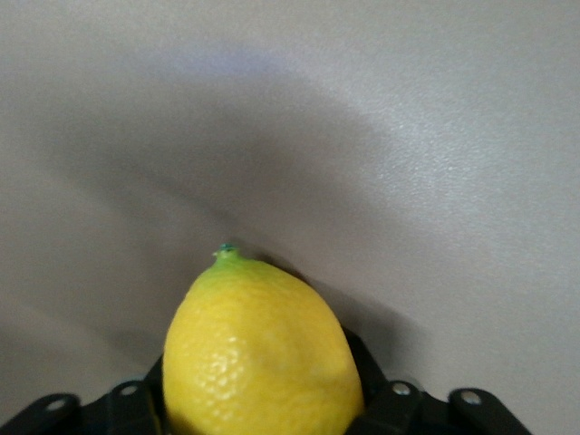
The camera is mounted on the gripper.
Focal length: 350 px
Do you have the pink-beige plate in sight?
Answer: no
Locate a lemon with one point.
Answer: (262, 353)
